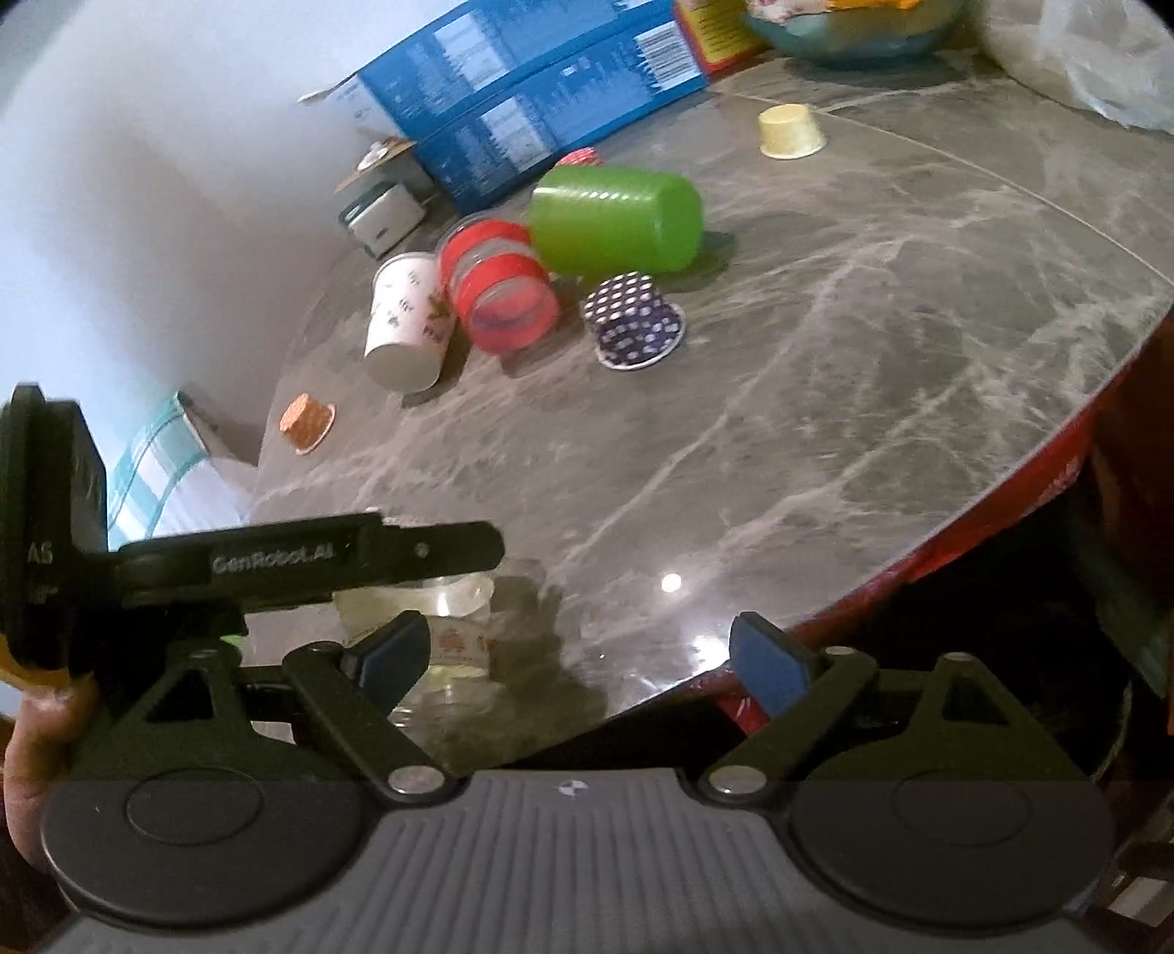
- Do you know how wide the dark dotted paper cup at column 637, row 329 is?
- Looks like 4.4 centimeters.
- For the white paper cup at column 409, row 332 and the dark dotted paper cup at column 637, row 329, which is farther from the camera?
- Probably the white paper cup.
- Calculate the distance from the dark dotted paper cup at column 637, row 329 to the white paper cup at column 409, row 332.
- Straight line: 15.5 centimeters.
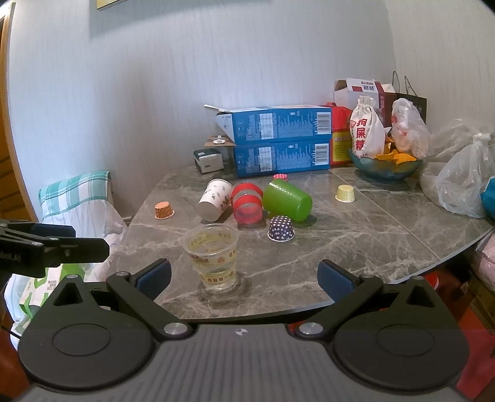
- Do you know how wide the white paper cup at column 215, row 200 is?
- Looks like 5.9 centimeters.
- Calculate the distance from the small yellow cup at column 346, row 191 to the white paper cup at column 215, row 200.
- Straight line: 29.9 centimeters.
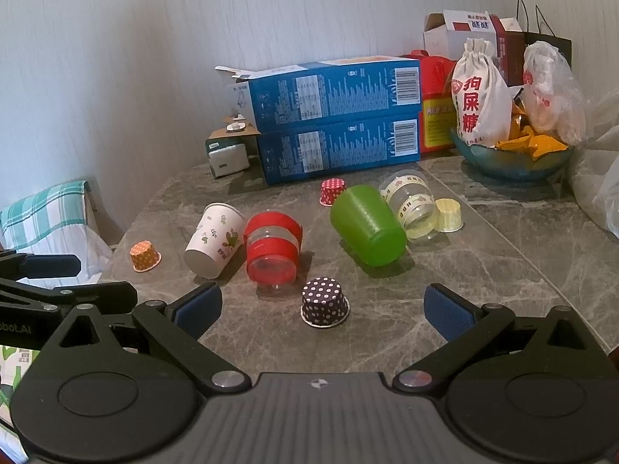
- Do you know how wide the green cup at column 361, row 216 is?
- Looks like 6.4 centimeters.
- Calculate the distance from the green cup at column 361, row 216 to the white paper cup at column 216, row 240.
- Straight line: 17.5 centimeters.
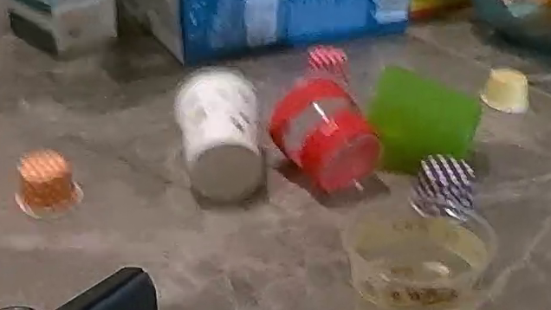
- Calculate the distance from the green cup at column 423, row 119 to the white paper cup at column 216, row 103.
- Straight line: 15.8 centimeters.
